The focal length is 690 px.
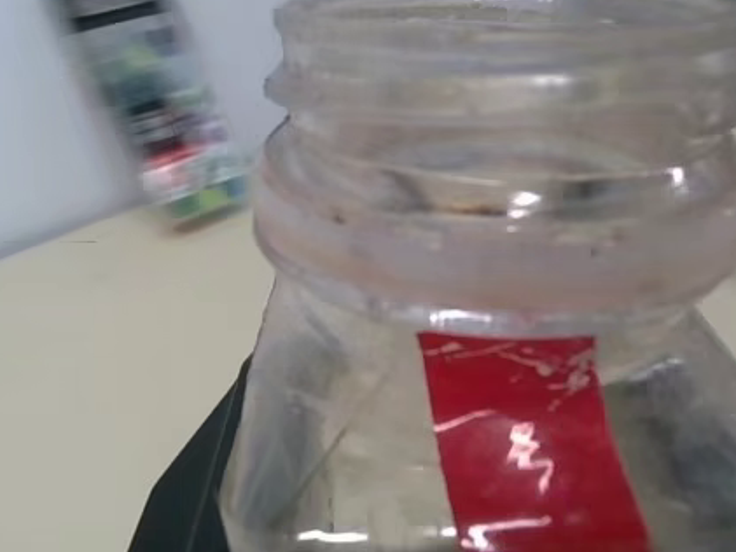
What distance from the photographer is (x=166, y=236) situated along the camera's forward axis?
0.527 metres

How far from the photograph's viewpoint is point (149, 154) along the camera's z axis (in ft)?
1.679

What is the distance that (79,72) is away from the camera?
0.528 meters

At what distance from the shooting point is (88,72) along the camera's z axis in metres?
0.515

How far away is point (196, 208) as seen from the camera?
0.527 metres

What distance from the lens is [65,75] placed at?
0.524m

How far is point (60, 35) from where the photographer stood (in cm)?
51.5

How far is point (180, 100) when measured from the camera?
53.3 centimetres

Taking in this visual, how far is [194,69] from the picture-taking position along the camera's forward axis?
545 millimetres
